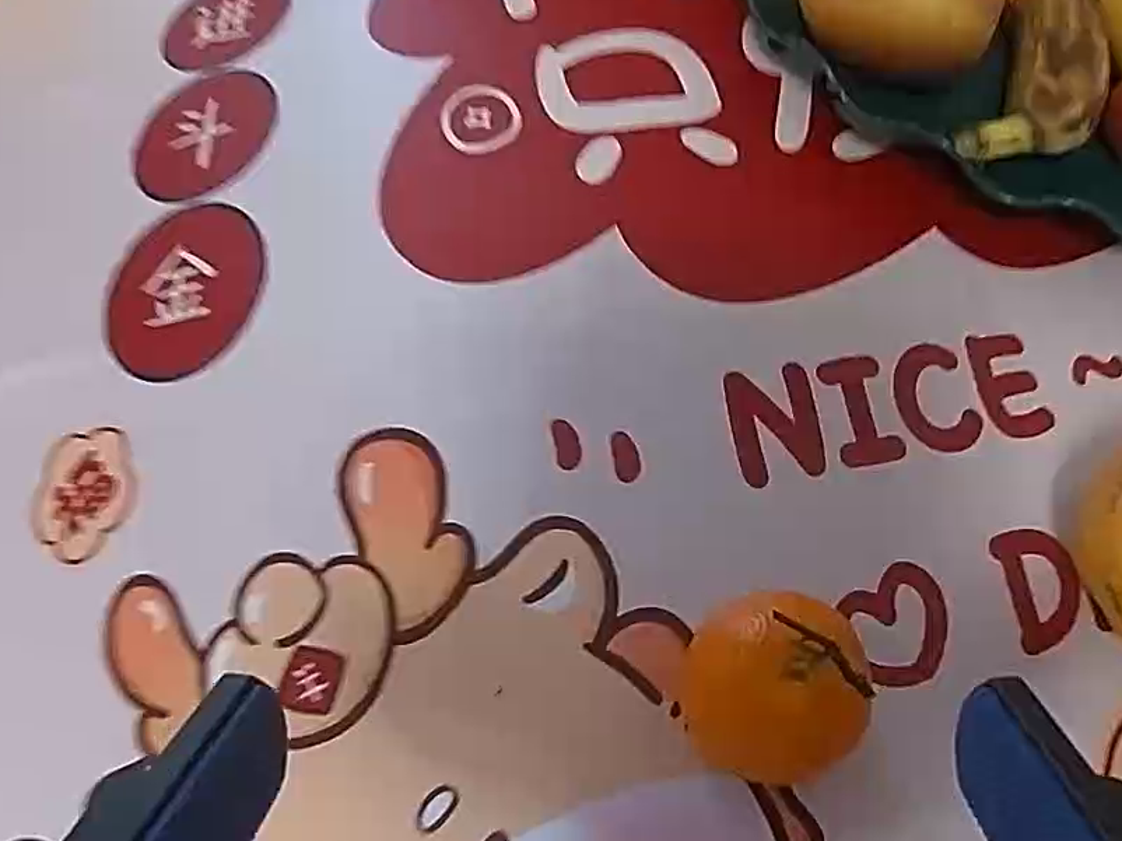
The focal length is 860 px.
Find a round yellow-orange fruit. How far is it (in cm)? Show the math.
Location: (774, 684)
Edge pixels: (689, 729), (859, 644)
Size in the image = √((859 − 689)² + (729 − 644)²) = 190 px
True size ≈ 3.7 cm
Depth = focal length × true size / size in the image = 860 × 3.7 / 190 = 16.7 cm
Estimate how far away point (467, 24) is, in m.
0.279
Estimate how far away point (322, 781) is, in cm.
17.8
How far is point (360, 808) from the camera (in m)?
0.176
